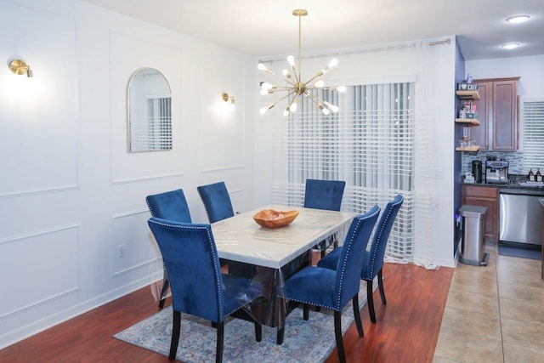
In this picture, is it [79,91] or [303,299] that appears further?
[79,91]

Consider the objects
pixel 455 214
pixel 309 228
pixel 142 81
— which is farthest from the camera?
pixel 455 214

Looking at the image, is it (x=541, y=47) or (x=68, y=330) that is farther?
(x=541, y=47)

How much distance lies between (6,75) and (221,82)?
251cm

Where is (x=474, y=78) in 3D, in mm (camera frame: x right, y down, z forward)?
(2827, -1434, 5859)

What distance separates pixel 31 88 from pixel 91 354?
6.17 ft

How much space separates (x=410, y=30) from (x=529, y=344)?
2973 millimetres

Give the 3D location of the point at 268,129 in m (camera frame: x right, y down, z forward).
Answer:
(-0.05, -0.69, 5.58)

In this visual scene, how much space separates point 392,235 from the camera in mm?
4832

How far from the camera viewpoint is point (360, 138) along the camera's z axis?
4.99 m

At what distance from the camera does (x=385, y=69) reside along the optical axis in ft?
15.8

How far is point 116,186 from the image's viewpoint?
3.69m

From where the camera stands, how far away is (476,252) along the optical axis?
15.6 ft

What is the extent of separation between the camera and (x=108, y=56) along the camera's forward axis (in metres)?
3.56

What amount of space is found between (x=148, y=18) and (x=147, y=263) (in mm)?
2282

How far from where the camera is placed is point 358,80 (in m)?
4.96

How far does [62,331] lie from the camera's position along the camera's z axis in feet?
10.2

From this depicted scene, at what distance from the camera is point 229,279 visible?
284 cm

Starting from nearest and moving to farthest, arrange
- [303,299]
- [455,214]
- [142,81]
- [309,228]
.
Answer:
[303,299] → [309,228] → [142,81] → [455,214]

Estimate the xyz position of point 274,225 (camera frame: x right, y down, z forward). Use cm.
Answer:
(2, 34, 326)

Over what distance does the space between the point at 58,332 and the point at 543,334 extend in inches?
140

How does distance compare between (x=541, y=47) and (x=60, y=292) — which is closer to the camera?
(x=60, y=292)

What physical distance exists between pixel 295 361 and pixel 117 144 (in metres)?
2.33
